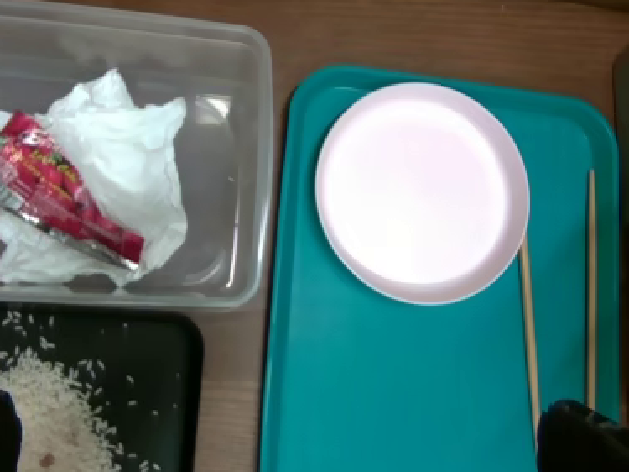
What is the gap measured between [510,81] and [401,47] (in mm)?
109

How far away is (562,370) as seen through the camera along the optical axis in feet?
1.602

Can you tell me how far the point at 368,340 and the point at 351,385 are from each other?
0.128ft

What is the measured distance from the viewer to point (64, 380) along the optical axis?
1.314ft

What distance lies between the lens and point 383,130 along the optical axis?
476mm

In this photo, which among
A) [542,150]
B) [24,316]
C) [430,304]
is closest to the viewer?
[24,316]

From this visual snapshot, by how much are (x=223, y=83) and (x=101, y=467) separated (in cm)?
31.2

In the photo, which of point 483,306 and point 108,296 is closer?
point 108,296

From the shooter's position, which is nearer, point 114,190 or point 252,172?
point 114,190

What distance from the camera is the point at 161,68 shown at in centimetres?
41.8

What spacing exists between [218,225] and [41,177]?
0.450ft

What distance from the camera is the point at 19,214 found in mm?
367

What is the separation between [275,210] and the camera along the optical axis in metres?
0.452

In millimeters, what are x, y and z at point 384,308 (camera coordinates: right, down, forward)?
(58, 60, 462)

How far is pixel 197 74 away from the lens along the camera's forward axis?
16.92 inches

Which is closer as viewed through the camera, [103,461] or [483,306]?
[103,461]

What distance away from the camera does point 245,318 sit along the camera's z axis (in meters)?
0.439

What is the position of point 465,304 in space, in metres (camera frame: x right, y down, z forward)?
(0.129, 0.059, 0.477)

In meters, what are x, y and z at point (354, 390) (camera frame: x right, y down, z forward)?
(0.032, 0.125, 0.448)

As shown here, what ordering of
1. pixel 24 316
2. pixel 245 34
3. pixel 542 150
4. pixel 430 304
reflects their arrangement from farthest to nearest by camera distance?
pixel 542 150
pixel 430 304
pixel 24 316
pixel 245 34

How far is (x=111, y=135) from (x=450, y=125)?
28.8 centimetres

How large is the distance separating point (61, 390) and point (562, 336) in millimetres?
419

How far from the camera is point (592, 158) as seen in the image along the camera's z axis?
518mm
